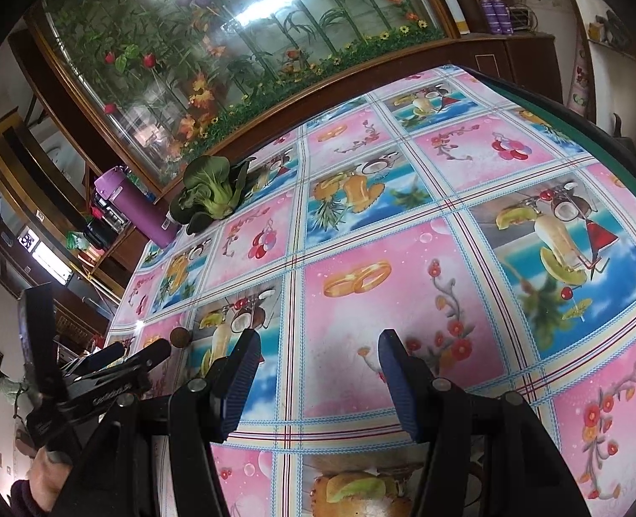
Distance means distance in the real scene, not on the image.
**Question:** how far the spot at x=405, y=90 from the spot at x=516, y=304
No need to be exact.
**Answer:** Around 39 cm

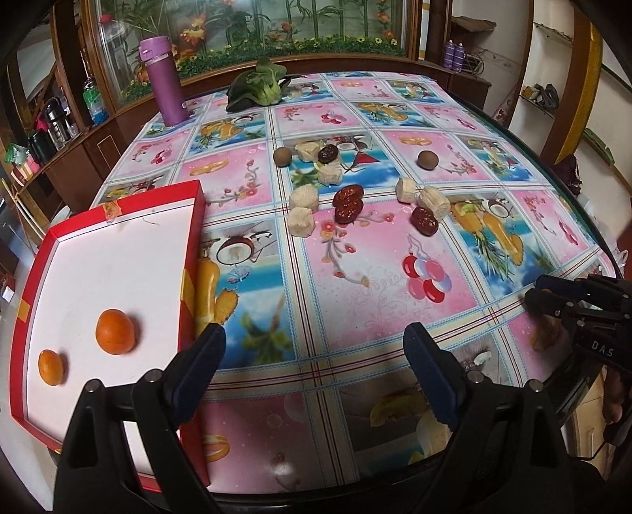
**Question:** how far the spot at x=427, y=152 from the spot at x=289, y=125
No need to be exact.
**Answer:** Around 21 cm

